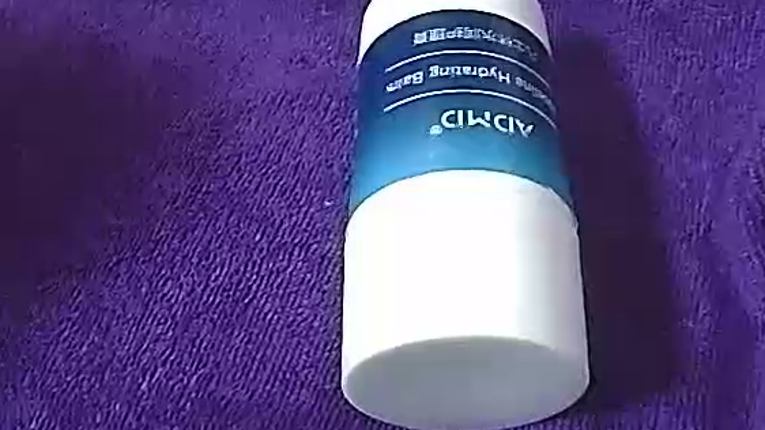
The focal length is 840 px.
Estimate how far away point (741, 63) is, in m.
0.15
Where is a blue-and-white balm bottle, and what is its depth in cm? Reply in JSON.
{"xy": [462, 236], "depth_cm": 11.3}
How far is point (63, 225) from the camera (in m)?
0.16
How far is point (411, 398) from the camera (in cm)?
11.9
